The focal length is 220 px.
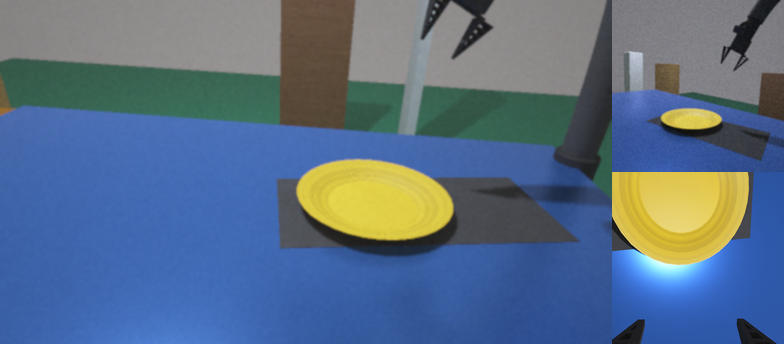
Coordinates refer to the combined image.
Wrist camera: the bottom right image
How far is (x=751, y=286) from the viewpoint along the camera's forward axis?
0.527m

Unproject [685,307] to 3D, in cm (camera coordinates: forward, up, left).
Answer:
(44.8, -10.1, 2.5)

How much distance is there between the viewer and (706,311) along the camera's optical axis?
0.476 m

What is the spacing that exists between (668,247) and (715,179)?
0.157 m

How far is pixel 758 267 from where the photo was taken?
525mm

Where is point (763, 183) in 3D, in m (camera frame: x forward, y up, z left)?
(0.479, 0.160, -0.141)

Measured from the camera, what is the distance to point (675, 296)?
1.414ft

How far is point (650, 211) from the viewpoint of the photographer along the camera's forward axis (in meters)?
0.367

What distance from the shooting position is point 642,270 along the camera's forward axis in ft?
1.270

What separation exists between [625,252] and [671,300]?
5.11 inches

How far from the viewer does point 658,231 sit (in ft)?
1.240

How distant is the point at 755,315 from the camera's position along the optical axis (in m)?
0.556

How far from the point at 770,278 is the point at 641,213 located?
357mm

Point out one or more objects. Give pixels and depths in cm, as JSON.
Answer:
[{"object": "plate", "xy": [677, 212], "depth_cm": 39.2}]

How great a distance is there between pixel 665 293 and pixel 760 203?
0.923ft
